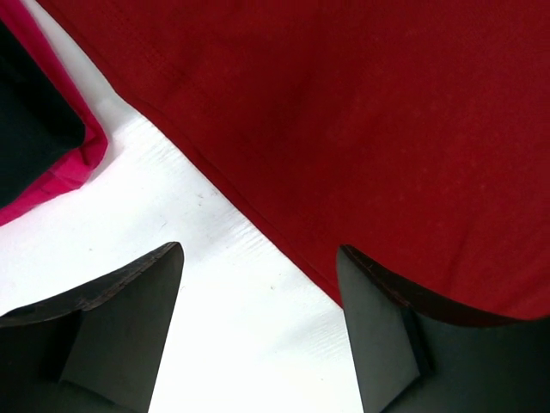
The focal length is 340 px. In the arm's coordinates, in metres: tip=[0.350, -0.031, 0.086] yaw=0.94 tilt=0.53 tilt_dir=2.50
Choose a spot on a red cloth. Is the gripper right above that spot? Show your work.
Red cloth: at (376, 126)
Where the gripper would land: (262, 201)
Offset right in the picture ≈ 0.067 m
Offset up in the picture ≈ 0.046 m
Picture right, in the arm's axes = (cos(yaw), sin(yaw)) = (cos(0.94), sin(0.94)) = (0.590, 0.808)
Picture up, in the arm's axes = (-sin(yaw), cos(yaw)) = (-0.808, 0.590)
Move = offset right * picture right + offset up * picture up = 0.067 * (0.590, 0.808) + 0.046 * (-0.808, 0.590) = (0.002, 0.081) m
Goal = tip + move = (0.350, -0.031) + (0.002, 0.081) = (0.352, 0.050) m
Length of the move = sqrt(0.002^2 + 0.081^2) = 0.081 m
Lined up (within 0.02 m)? 0.081 >= 0.02, so no
